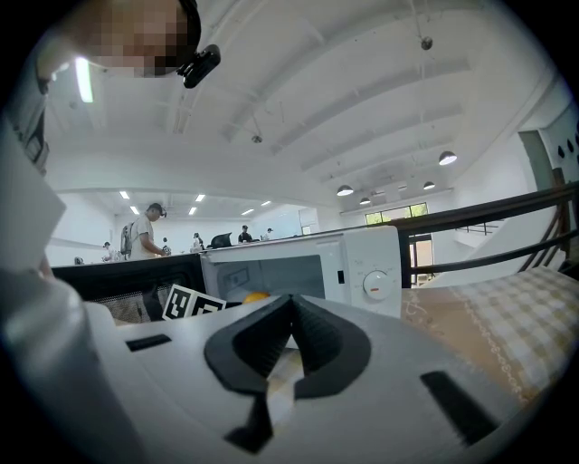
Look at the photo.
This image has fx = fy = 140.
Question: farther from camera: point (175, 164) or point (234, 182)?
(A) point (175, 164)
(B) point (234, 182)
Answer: (B)

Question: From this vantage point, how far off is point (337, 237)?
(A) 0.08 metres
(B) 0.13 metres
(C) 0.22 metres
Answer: (C)

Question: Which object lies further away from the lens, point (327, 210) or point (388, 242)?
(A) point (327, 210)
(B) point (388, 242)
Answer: (A)

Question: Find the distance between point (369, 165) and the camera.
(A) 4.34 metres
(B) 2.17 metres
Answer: (A)

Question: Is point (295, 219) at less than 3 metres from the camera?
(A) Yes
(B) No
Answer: (B)

